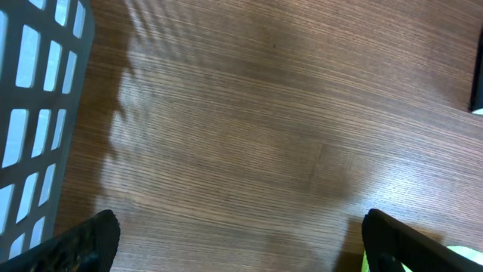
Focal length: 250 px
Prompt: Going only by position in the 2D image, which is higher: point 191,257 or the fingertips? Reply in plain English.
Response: In the 2D image, the fingertips appear higher than point 191,257.

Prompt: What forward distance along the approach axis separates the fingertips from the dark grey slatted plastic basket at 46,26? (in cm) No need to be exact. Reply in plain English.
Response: To be level with the dark grey slatted plastic basket at 46,26, the gripper must still advance 7 cm.

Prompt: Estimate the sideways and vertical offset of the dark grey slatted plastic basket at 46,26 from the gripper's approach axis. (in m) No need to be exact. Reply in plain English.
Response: In the end effector's frame, pointing the fingers straight at the dark grey slatted plastic basket at 46,26 calls for a shift of 0.11 m left and 0.07 m up.

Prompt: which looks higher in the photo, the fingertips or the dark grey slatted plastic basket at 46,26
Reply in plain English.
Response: The dark grey slatted plastic basket at 46,26 is higher in the photo.

